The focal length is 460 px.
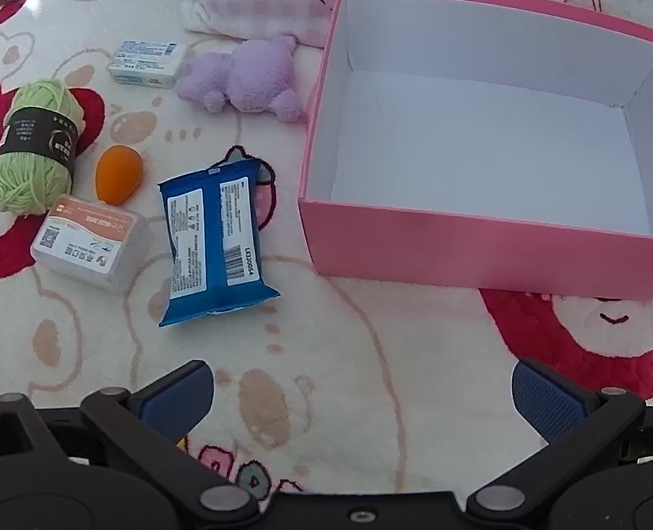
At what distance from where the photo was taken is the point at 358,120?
0.387 m

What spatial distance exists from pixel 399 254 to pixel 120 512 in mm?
261

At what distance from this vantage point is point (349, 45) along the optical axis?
39.2 cm

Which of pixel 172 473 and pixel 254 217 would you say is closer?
pixel 172 473

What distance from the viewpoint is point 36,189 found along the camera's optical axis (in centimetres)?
31.1

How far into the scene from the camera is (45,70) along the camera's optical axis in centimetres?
43.4

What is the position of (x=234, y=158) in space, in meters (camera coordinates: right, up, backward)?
(-0.077, 0.088, -0.380)

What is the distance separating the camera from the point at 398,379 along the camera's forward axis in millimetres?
315

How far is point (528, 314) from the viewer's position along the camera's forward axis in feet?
1.089

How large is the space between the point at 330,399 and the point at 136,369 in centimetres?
14.2

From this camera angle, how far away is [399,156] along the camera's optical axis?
37.1 cm

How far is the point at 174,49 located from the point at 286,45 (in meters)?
0.110

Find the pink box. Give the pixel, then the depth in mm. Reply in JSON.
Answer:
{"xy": [516, 239], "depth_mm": 265}

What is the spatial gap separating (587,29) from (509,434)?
336mm

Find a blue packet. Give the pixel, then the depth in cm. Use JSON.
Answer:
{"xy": [212, 242], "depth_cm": 33.9}

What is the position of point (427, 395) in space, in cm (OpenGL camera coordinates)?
(6.8, -9.0, -30.9)

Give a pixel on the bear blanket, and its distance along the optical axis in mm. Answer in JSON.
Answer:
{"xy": [53, 327], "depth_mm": 326}

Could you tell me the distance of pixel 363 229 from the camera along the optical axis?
273 mm

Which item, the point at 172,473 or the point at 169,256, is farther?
the point at 169,256

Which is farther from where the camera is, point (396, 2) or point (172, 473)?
point (396, 2)
